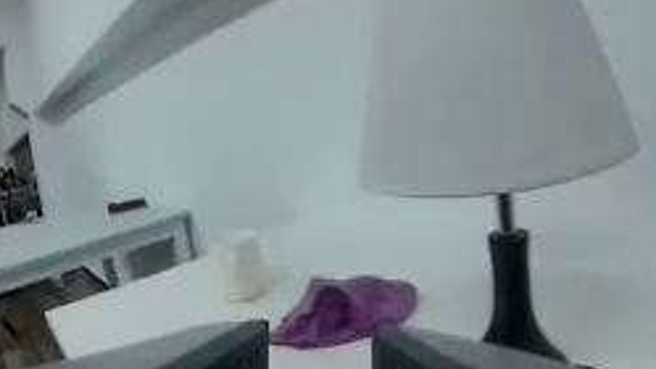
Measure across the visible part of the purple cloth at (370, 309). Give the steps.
Actual span: about 14.7 cm
Opposite edges: (289, 315), (415, 306)
Span in the image = sqrt((415 - 289)^2 + (315 - 306)^2) = 126 px
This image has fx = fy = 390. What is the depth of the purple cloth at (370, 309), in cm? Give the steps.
Depth = focal length * actual span / span in the image = 390 * 14.7 / 126 = 45.5 cm
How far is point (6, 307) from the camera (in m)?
2.41
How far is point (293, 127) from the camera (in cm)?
95.2
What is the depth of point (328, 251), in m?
0.71
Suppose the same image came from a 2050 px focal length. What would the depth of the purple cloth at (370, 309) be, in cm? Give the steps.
Depth = focal length * actual span / span in the image = 2050 * 14.7 / 126 = 239.2 cm
